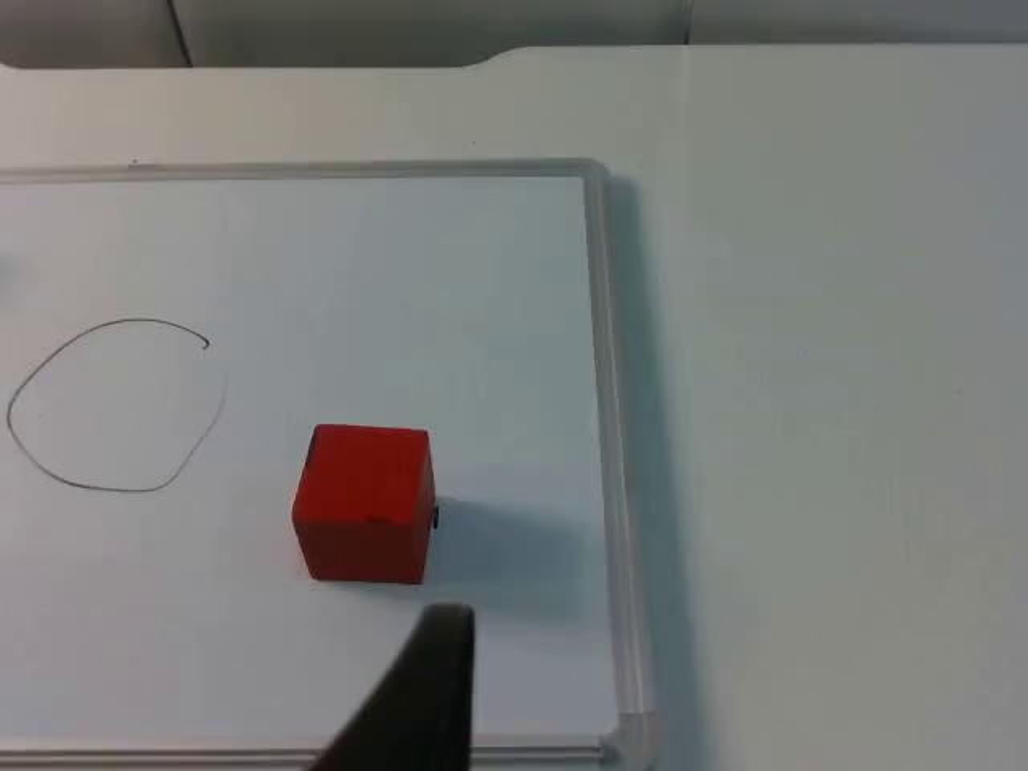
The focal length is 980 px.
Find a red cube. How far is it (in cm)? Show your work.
Position in the image: (367, 503)
Endpoints: (361, 580), (368, 426)
Size in pixels = √((368 − 361)² + (580 − 426)²) = 154 px
True size ≈ 6.7 cm
Distance from the camera = focal length × true size / size in pixels = 980 × 6.7 / 154 = 42.6 cm
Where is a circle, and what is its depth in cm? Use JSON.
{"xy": [113, 407], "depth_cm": 49.5}
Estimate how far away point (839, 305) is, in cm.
54.2
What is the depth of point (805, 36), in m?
0.753
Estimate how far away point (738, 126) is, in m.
0.659
